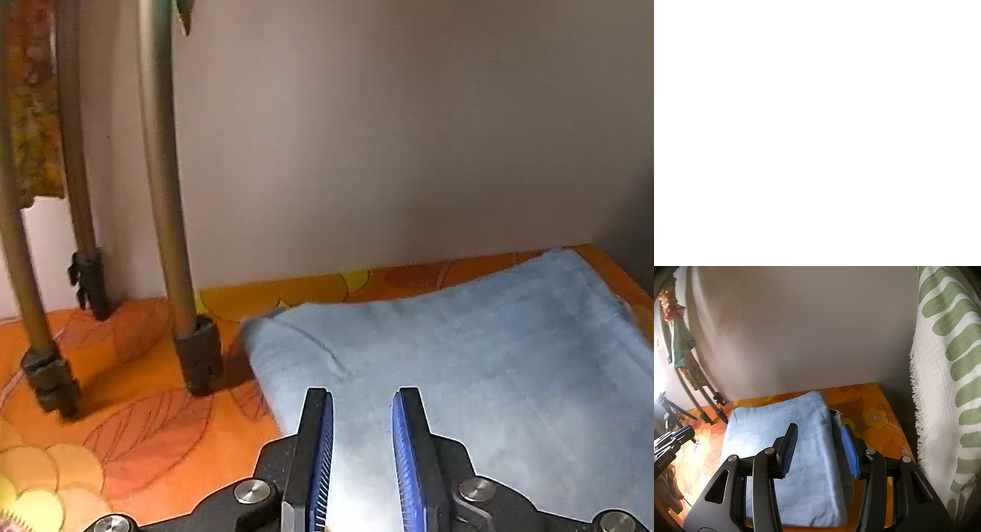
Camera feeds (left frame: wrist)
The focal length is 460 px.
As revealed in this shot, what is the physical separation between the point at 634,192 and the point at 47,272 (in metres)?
0.563

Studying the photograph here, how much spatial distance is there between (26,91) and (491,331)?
0.934ft

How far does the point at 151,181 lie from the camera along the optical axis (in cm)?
18.3

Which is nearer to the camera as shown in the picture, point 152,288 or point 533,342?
point 533,342

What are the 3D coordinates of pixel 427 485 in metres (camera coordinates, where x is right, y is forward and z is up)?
(0.018, 0.078, -0.041)

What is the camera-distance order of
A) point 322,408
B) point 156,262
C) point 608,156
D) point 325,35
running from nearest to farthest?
1. point 322,408
2. point 325,35
3. point 156,262
4. point 608,156

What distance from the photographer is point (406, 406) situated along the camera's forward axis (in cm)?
10.8

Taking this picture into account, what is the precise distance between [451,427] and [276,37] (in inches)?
9.11

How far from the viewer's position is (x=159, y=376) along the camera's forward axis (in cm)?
26.0

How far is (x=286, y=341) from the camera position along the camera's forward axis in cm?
25.5

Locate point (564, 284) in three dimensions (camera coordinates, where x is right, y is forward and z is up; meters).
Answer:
(0.167, 0.298, -0.012)

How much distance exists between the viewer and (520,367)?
25.0 cm

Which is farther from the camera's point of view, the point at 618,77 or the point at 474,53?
the point at 618,77

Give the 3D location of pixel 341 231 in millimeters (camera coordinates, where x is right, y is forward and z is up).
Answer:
(10, 342, 25)

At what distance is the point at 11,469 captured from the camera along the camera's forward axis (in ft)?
0.622

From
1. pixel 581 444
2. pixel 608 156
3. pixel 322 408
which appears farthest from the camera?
pixel 608 156

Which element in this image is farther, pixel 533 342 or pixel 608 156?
pixel 608 156

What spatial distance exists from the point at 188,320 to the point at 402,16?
0.214m

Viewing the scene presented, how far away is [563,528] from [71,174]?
25.6 cm

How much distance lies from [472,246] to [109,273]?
0.300 meters

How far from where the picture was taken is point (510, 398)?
9.23 inches

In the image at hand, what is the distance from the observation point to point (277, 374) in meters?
0.243

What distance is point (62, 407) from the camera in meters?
0.211
